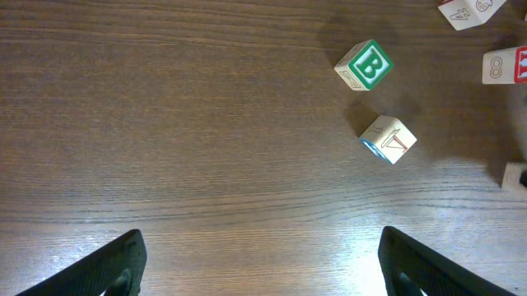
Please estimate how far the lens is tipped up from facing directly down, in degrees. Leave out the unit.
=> 13
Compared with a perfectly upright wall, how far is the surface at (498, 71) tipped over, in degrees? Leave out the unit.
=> 1
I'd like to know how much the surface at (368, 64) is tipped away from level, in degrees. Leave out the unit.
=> 2
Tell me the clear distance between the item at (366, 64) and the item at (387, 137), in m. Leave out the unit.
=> 0.04
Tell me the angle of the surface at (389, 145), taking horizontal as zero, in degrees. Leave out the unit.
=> 1
